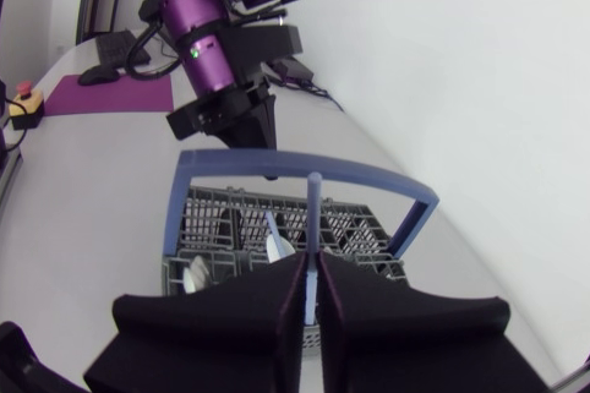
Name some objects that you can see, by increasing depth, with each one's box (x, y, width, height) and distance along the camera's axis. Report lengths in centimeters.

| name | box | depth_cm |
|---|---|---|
| black computer mouse | [78, 65, 42, 21] | 51.8 |
| purple mouse pad | [45, 75, 129, 41] | 54.3 |
| black keyboard | [95, 29, 56, 40] | 68.6 |

